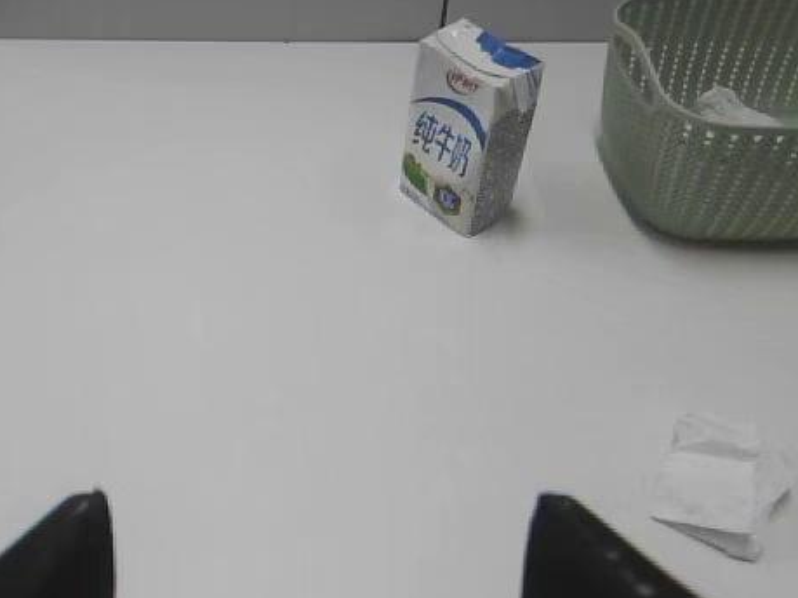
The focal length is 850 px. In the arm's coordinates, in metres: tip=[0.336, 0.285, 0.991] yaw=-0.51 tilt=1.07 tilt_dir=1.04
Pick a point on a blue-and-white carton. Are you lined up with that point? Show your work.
Blue-and-white carton: at (477, 86)
Where the gripper would land if lowered straight down: below the image
Gap right in the image ≈ 0.095 m
Gap up in the image ≈ 0.348 m
Image right, in the arm's axes = (cos(yaw), sin(yaw)) = (cos(-0.51), sin(-0.51)) = (0.873, -0.488)
Image up, in the arm's axes = (-sin(yaw), cos(yaw)) = (0.488, 0.873)
Move = gap right × image right + gap up × image up = 0.095 × (0.873, -0.488) + 0.348 × (0.488, 0.873) = (0.253, 0.257) m
Target = tip + move = (0.336, 0.285) + (0.253, 0.257) = (0.589, 0.542) m
Length of the move = √(0.253² + 0.257²) = 0.361 m
Lined up (within 0.02 m)? 0.361 ≥ 0.02, so no
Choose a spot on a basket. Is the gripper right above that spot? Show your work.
Basket: at (698, 178)
Where the gripper would land if lowered straight down: below the image
Gap right in the image ≈ 0.220 m
Gap up in the image ≈ 0.319 m
Image right, in the arm's axes = (cos(yaw), sin(yaw)) = (cos(-0.51), sin(-0.51)) = (0.873, -0.488)
Image up, in the arm's axes = (-sin(yaw), cos(yaw)) = (0.488, 0.873)
Move = gap right × image right + gap up × image up = 0.220 × (0.873, -0.488) + 0.319 × (0.488, 0.873) = (0.348, 0.171) m
Target = tip + move = (0.336, 0.285) + (0.348, 0.171) = (0.684, 0.456) m
Length of the move = √(0.348² + 0.171²) = 0.388 m
Lined up (within 0.02 m)? 0.388 ≥ 0.02, so no
